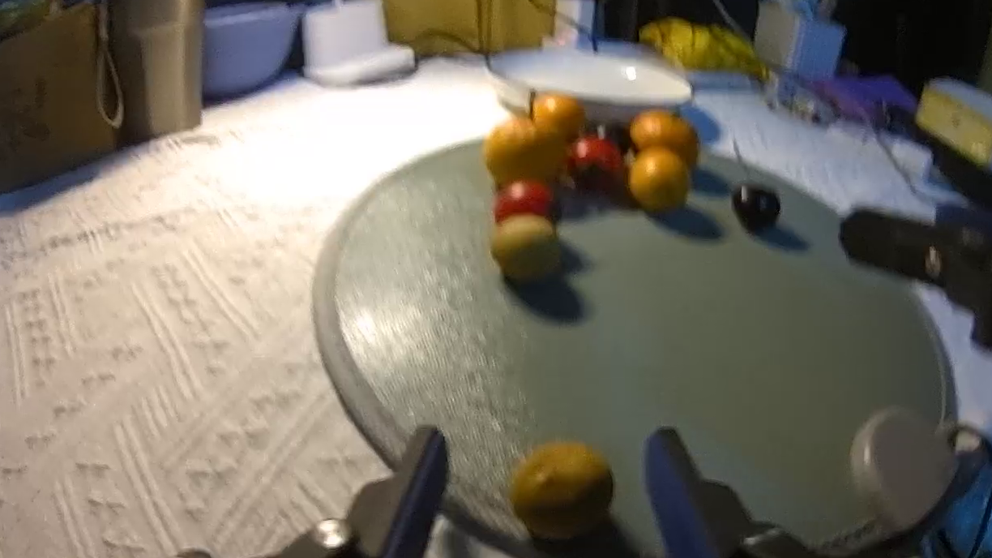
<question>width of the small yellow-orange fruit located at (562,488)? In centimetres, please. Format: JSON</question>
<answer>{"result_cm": 2.5}</answer>
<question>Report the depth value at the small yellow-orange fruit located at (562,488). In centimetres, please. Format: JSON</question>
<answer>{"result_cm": 10.7}</answer>
